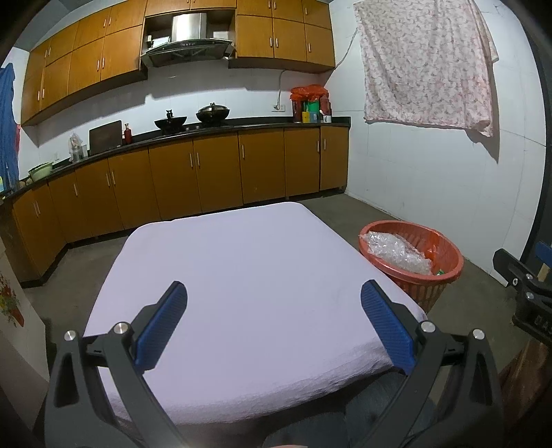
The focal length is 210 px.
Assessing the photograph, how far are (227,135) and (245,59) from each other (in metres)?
0.865

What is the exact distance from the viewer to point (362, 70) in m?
1.503

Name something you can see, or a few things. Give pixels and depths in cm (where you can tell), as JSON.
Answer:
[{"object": "pale lilac cloth", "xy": [241, 275], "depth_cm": 36.2}, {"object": "crumpled clear plastic wrap", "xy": [396, 253]}]

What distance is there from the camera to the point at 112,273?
35.9 cm

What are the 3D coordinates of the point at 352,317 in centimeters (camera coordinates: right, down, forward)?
(10.7, 12.7, 25.9)

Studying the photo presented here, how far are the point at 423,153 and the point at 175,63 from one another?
2.419 metres

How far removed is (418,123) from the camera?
47.26 inches

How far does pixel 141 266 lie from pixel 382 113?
1961 millimetres

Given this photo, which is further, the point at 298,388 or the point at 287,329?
the point at 287,329

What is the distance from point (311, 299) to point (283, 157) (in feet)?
5.562

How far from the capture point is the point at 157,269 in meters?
0.380

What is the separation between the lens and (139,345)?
0.060 m

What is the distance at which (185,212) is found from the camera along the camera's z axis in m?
1.692

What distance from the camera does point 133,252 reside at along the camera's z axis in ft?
1.438

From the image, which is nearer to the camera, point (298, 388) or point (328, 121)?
point (298, 388)

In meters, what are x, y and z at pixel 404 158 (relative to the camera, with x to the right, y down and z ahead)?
(1.056, -0.548, 1.438)

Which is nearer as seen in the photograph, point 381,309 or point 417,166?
point 381,309

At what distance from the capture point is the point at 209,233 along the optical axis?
1.693 feet
